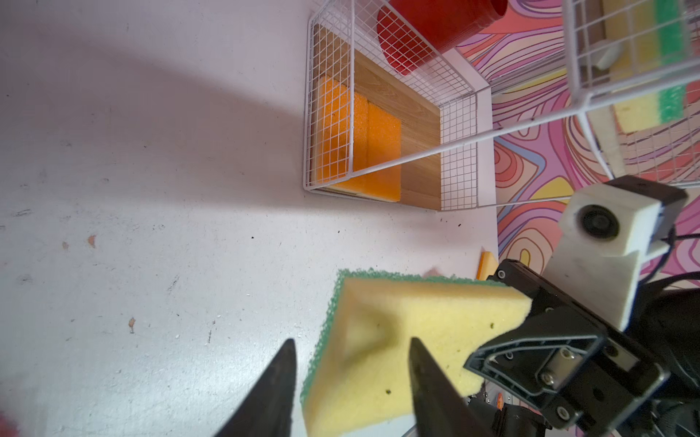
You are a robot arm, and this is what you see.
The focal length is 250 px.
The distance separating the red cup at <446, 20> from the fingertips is 0.39 meters.
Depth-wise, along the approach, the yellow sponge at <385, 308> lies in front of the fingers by 0.01 meters.
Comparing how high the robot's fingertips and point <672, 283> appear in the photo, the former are lower.
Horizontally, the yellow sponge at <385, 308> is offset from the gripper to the right.
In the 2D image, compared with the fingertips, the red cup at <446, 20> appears higher.
